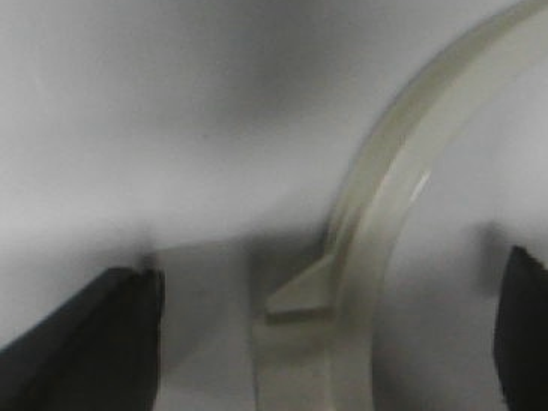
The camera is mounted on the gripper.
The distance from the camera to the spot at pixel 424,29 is 12.6 cm.
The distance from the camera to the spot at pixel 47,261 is 12.6 cm.
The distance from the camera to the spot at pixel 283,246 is 13.0 cm.
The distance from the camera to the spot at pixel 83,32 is 12.0 cm.
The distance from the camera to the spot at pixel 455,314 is 13.5 cm.
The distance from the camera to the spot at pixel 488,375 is 13.7 cm.
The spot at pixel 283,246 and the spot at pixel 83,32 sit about 4.9 cm from each other.
